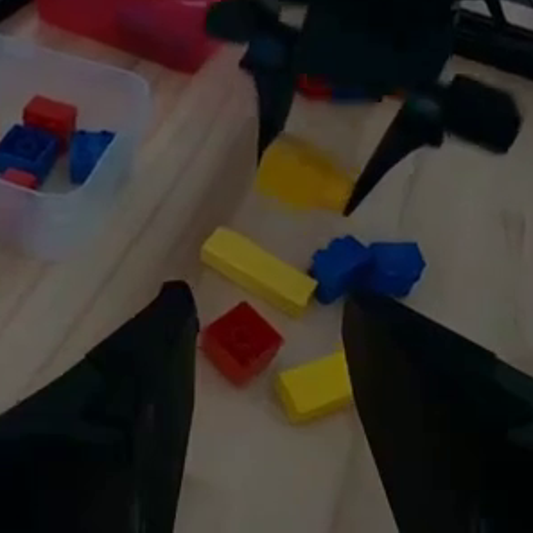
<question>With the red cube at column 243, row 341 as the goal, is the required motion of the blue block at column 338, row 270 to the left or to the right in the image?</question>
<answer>Left</answer>
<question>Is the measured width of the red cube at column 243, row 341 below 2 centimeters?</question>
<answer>No</answer>
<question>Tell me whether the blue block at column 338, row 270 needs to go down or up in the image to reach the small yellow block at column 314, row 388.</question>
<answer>Down</answer>
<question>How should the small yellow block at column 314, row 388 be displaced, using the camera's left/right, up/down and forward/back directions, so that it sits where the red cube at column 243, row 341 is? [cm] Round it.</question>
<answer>Left 4 centimeters / up 2 centimeters / forward 0 centimeters</answer>
